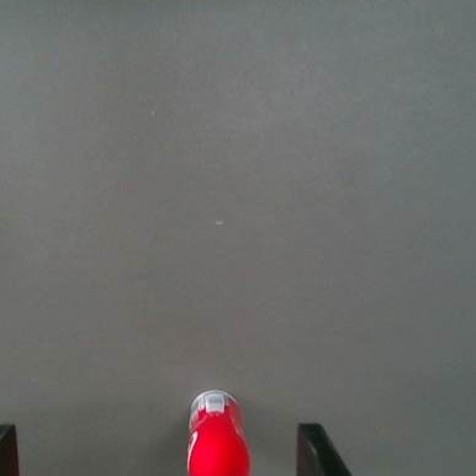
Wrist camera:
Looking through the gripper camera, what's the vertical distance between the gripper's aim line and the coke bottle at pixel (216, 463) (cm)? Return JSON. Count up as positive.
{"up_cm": -12.2}
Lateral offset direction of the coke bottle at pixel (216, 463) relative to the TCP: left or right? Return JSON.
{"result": "right"}
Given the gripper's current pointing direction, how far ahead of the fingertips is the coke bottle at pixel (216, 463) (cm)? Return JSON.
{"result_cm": 19.7}
